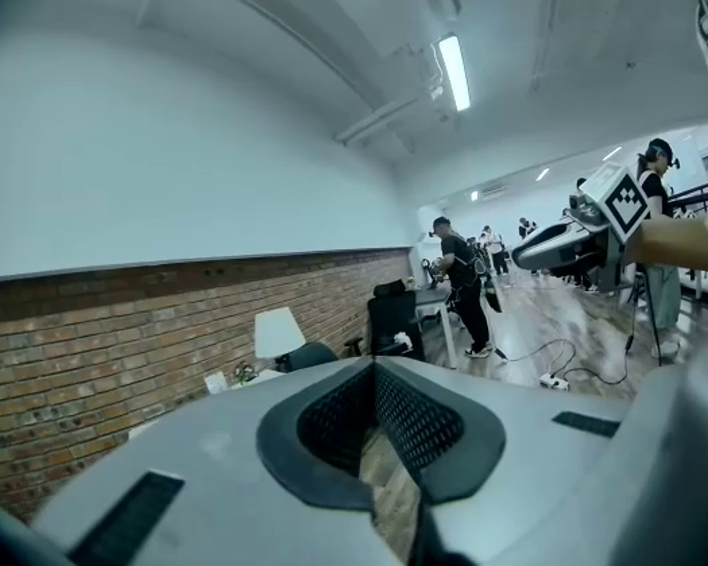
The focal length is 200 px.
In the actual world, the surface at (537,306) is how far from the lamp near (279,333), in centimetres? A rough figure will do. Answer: They're about 333 cm apart.
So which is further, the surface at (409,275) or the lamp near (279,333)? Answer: The surface at (409,275).
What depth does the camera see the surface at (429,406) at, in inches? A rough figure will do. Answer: About 3 in from the camera.
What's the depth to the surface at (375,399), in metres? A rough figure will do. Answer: About 0.11 m.
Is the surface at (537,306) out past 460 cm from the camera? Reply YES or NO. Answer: NO
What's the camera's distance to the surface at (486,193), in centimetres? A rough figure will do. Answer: It's 406 cm away.
